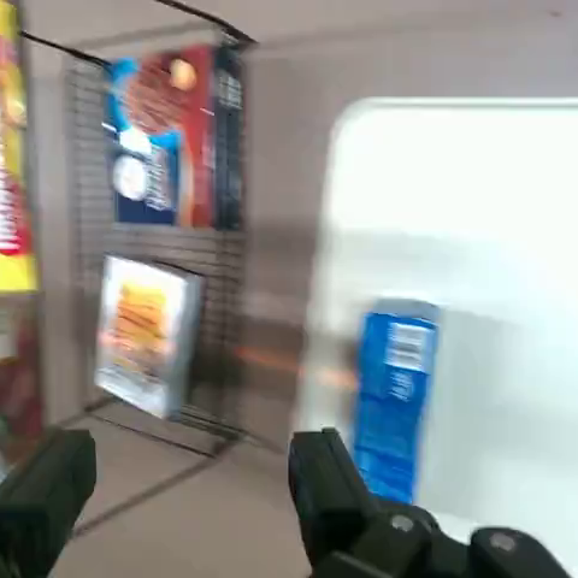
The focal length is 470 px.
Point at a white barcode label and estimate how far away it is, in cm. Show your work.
Location: (407, 340)
Endpoints: (405, 368), (410, 325)
Size in the image = √((410 − 405)² + (368 − 325)²) = 43 px
Real size ≈ 3.4 cm
Depth = focal length × real size ÷ size in the image = 470 × 3.4 ÷ 43 = 37.2 cm
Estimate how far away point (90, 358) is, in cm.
61.2
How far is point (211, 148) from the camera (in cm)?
40.5
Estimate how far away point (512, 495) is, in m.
0.39
